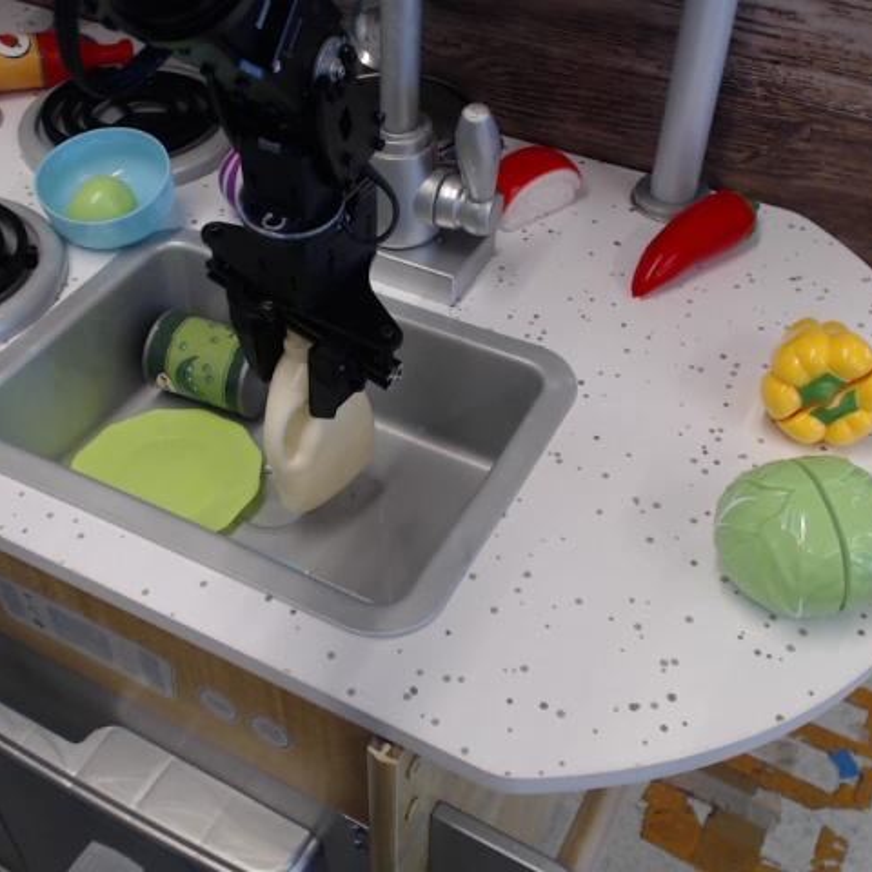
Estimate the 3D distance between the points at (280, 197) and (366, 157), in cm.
3.5
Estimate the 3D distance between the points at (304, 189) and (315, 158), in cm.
1.2
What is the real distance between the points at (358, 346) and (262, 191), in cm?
8.1
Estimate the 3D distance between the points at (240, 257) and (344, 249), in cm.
4.7
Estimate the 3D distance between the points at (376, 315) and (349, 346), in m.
0.02
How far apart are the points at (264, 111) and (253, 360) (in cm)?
13.5
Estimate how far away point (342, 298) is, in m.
0.44
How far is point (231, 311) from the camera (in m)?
0.47
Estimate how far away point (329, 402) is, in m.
0.47
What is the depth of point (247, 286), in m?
0.46
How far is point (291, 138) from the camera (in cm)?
38.0
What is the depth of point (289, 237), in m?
0.40
